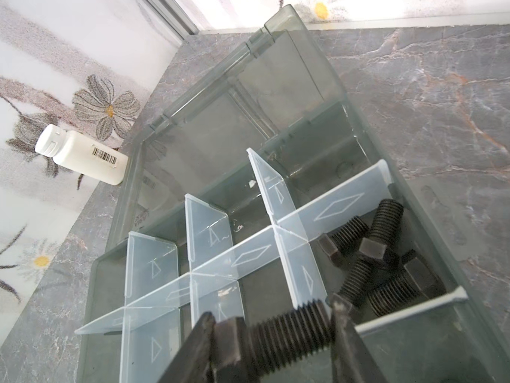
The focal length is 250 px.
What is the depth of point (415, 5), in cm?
24.6
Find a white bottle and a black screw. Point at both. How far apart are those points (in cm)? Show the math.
White bottle: at (75, 151), depth ~ 34.7 cm
Black screw: at (417, 282), depth ~ 13.6 cm
Gap in the image plane ~ 36.0 cm
Depth gap = 34.7 - 13.6 = 21.1 cm
Distance = sqrt(gap in the image plane**2 + depth gap**2) = sqrt(36.0**2 + 21.1**2) = 41.7 cm
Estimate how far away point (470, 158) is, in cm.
16.7
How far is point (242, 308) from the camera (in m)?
0.208
